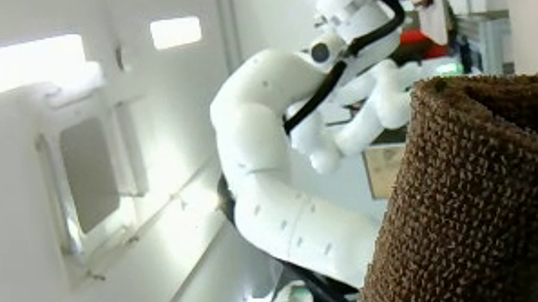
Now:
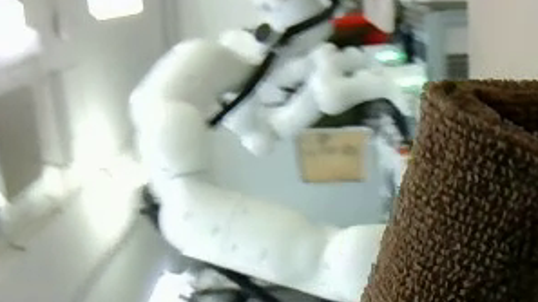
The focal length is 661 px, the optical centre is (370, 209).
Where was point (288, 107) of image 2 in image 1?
[351, 124]
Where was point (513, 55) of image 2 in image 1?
out of view
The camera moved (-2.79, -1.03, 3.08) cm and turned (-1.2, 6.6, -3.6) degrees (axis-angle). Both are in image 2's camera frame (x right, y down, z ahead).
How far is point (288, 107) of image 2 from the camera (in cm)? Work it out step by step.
Same point in image 1: (351, 124)
Lens distortion: small
Corrected for the turn = (351, 124) rotated by (1.2, -6.6, 3.6) degrees = (280, 106)
Shift in x = 280 - 288 = -8 px, too small to triangulate
Depth ≈ 243.4 cm
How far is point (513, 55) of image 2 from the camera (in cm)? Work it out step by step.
Same point in image 1: out of view, so can't triangulate
Depth ≈ 80.9 cm
